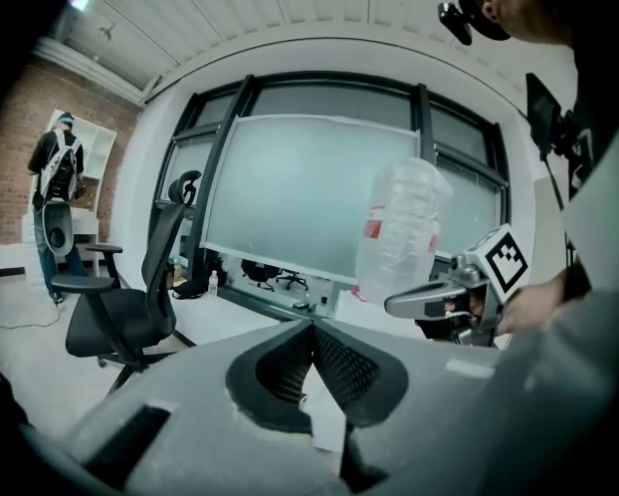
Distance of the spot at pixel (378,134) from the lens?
It's about 91.4 centimeters away.
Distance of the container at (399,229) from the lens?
It's about 37.3 centimeters away.
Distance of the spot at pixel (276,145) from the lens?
It's about 106.4 centimeters away.
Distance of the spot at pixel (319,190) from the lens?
It's about 101.6 centimeters away.
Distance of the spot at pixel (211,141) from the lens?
It's about 117.9 centimeters away.
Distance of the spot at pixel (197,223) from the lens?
It's about 111.3 centimeters away.
